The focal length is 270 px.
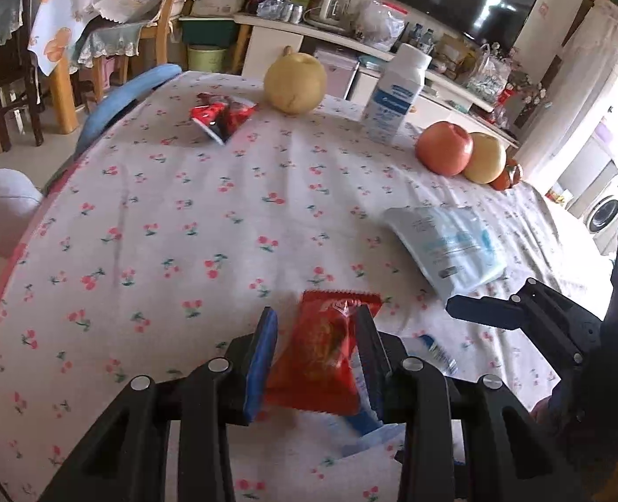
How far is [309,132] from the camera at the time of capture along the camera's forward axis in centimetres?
29.0

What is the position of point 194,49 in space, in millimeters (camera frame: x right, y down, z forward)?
(-598, -1032, 1005)

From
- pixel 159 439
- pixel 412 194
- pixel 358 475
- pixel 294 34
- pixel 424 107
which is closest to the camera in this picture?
pixel 159 439

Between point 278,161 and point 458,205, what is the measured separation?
22.1cm

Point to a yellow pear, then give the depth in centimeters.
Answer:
[293, 85], 26.8 centimeters

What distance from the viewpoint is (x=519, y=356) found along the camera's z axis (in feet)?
0.601

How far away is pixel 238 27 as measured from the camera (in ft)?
3.095

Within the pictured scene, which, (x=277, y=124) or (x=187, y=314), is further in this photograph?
(x=277, y=124)

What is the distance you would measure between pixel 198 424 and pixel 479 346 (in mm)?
212

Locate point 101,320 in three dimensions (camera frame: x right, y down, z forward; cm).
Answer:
(-12.3, 4.1, 12.1)

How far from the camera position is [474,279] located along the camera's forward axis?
19.7 centimetres

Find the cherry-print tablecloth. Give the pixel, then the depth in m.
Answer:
(180,205), 0.184 m

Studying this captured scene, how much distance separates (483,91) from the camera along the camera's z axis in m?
1.078

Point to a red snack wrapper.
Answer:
(320, 354)

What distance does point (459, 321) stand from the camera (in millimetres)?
189

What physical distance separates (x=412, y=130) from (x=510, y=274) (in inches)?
10.78

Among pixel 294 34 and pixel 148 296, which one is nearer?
pixel 148 296

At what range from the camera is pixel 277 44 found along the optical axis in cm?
97.1

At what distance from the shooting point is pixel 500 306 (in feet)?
0.443

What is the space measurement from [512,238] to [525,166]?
1602 mm
